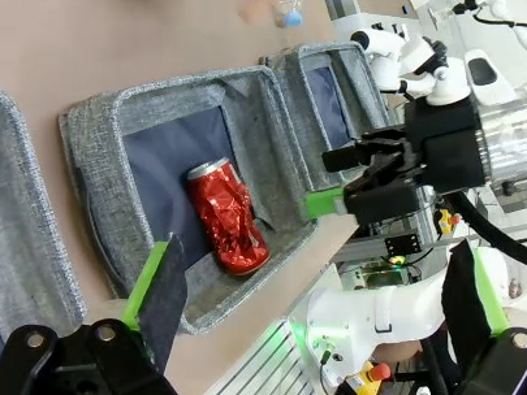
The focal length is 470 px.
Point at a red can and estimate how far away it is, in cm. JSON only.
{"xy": [219, 195], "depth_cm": 50.2}
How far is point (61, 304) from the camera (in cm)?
28.5
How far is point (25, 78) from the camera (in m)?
0.369
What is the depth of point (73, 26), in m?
0.426
